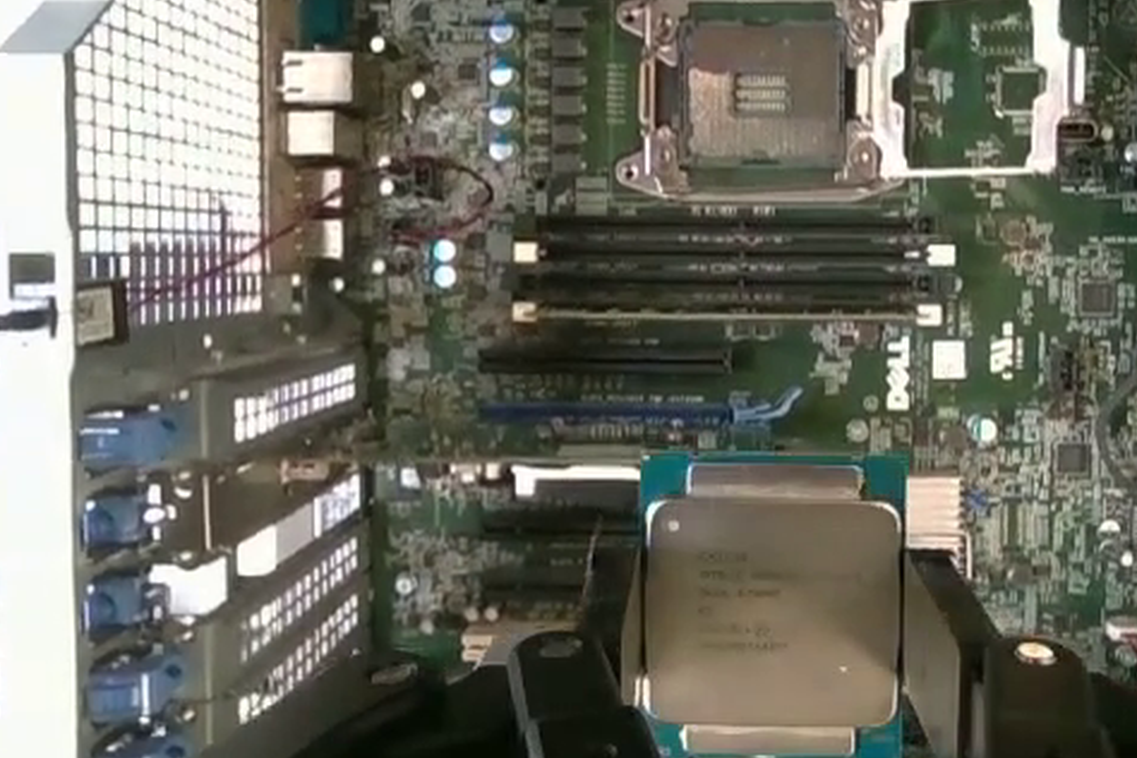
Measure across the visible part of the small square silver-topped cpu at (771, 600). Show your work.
Real span ~ 3.8 cm
Opposite edges: (770, 726), (773, 503)
Span in pixels = sqrt((773 - 770)**2 + (726 - 503)**2) = 223 px
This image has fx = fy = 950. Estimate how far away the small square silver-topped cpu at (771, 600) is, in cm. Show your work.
Distance = focal length * real span / span in pixels = 950 * 3.8 / 223 = 16.2 cm
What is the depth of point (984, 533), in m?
0.345
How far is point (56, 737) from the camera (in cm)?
19.7
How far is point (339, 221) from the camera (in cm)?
32.8
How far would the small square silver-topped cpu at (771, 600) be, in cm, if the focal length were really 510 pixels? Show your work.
Distance = focal length * real span / span in pixels = 510 * 3.8 / 223 = 8.7 cm
